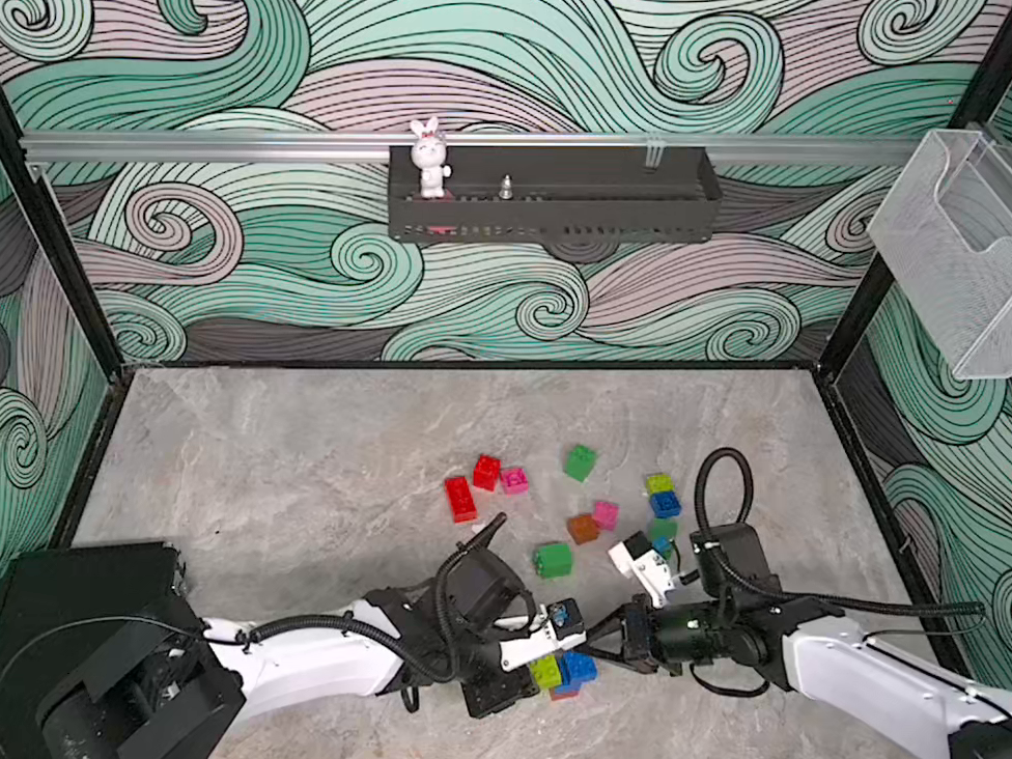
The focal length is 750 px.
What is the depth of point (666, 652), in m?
0.76
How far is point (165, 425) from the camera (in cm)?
115.3
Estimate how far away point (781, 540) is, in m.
1.02
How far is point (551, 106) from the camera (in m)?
0.95
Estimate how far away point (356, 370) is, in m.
1.23
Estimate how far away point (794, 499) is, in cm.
107.0
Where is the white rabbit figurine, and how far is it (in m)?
(428, 147), 0.906 m
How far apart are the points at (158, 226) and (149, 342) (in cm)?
23.6
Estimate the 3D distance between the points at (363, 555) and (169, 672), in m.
0.51
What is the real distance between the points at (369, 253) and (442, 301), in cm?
13.6
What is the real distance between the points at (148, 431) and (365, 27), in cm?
65.2
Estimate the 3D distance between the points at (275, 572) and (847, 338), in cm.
96.1
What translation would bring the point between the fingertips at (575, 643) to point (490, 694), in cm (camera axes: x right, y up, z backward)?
-9.9, -3.0, 7.5
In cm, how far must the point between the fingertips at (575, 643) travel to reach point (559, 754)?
12.8
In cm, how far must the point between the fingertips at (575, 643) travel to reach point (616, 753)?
13.6
